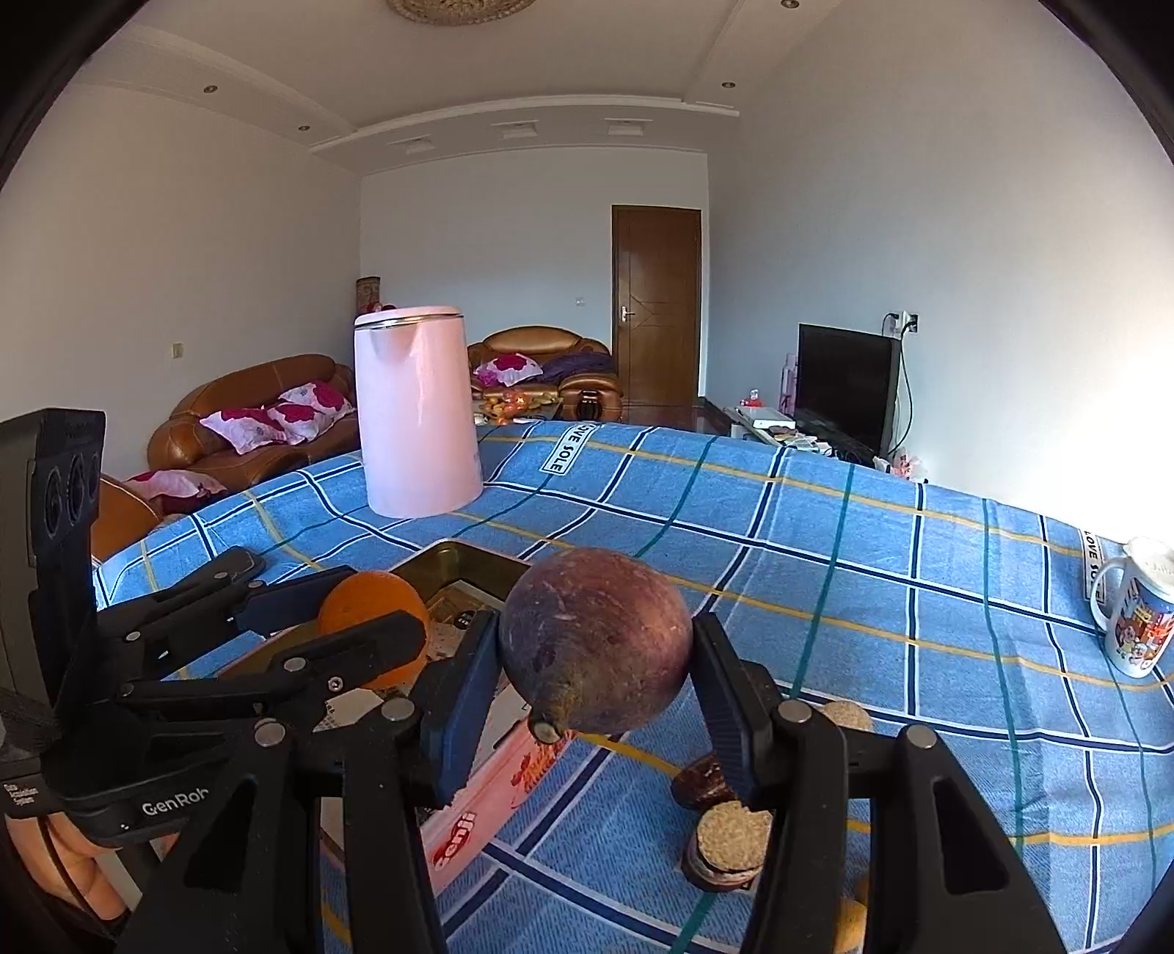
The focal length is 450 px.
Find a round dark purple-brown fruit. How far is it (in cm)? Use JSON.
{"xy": [595, 650], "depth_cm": 9.4}
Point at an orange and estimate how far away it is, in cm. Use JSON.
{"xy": [371, 606], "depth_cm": 14.5}
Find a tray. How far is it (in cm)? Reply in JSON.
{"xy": [470, 551], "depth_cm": 30.8}
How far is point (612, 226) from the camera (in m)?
3.73
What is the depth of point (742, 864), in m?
0.12
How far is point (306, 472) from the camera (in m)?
0.48
